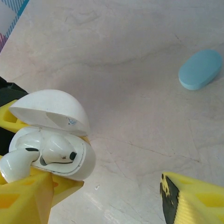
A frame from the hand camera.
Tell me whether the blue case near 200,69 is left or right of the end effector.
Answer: right
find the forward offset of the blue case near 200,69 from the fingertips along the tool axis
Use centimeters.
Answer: 18.2
